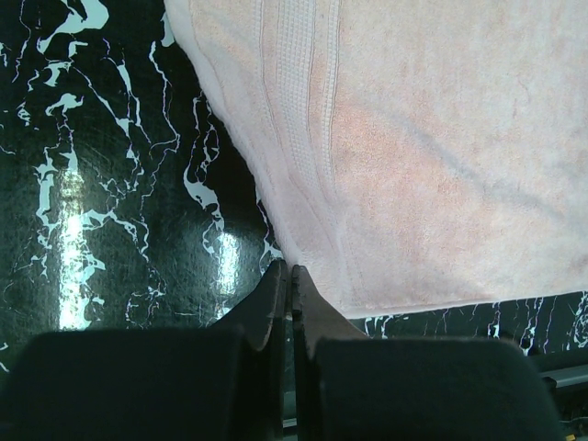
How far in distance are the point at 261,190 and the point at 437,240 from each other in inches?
7.37

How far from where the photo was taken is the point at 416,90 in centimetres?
31.9

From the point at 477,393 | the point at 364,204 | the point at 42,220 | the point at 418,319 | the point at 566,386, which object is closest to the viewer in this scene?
the point at 477,393

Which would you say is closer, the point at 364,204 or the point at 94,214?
the point at 94,214

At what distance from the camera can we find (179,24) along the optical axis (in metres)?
0.240

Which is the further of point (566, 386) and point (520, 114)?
point (566, 386)

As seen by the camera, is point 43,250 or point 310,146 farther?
point 310,146

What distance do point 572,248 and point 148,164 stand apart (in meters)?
0.490

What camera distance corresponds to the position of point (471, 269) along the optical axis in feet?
1.244

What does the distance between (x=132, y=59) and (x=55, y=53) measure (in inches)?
1.75

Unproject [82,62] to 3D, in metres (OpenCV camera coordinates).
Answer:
(-0.137, -0.104, 0.228)

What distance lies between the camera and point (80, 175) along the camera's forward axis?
0.779 ft

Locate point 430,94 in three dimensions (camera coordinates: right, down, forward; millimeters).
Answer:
(123, -118, 325)

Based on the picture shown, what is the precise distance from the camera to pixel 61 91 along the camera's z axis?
0.226 meters

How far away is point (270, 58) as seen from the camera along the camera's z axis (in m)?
0.265

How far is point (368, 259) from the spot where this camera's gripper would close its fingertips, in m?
0.193

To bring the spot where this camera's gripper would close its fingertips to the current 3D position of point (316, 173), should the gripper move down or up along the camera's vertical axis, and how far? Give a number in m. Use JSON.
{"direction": "up", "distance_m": 0.061}

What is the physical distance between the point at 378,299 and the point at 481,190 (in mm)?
156

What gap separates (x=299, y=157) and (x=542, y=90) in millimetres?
290

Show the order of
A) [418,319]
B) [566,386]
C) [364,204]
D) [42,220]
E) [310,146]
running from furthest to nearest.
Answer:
[566,386], [418,319], [364,204], [310,146], [42,220]

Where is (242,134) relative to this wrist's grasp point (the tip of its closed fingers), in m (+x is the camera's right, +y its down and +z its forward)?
(-0.038, -0.086, 0.120)

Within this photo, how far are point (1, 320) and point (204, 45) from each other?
229 millimetres

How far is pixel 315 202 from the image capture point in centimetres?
29.9

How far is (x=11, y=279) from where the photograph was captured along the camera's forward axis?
0.233 m

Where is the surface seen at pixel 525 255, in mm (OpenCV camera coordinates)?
(264, 37, 408)

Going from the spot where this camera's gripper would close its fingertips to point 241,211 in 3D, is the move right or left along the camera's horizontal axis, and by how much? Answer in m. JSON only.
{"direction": "left", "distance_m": 0.041}

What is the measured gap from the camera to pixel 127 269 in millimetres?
258
